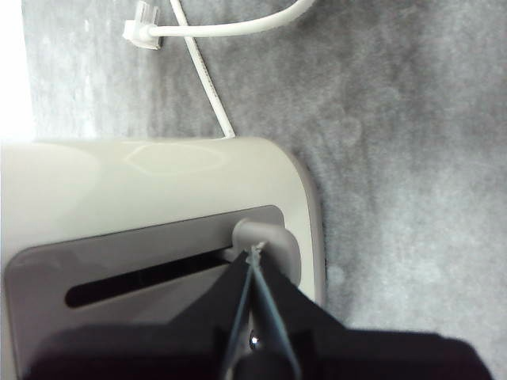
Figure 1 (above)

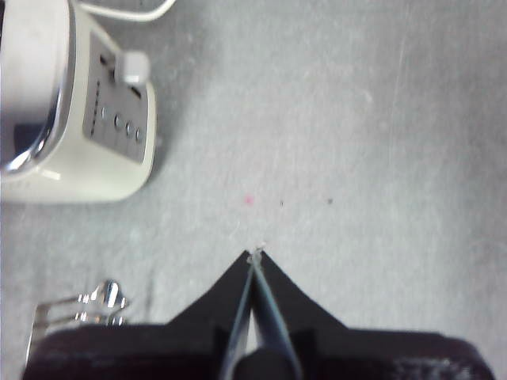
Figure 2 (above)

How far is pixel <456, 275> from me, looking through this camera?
Close to 37.0 cm.

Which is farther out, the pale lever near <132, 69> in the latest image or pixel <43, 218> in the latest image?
Pixel <43, 218> in the latest image is deeper.

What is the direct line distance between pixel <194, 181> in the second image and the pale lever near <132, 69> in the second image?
approx 15.1 cm

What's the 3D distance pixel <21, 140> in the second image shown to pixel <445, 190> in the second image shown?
That's roughly 38.2 cm.

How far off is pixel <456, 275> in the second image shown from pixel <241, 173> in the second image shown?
Estimated: 24.9 cm.

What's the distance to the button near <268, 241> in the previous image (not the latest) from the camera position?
Maybe 13.7 cm.

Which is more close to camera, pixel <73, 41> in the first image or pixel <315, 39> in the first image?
Pixel <315, 39> in the first image, I think.

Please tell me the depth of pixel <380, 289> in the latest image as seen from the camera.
Pixel <380, 289> in the latest image sits about 37.4 cm away.

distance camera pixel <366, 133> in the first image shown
The camera is 17.9 cm from pixel <366, 133> in the first image shown.

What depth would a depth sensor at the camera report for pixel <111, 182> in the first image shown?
12.5 cm from the camera.

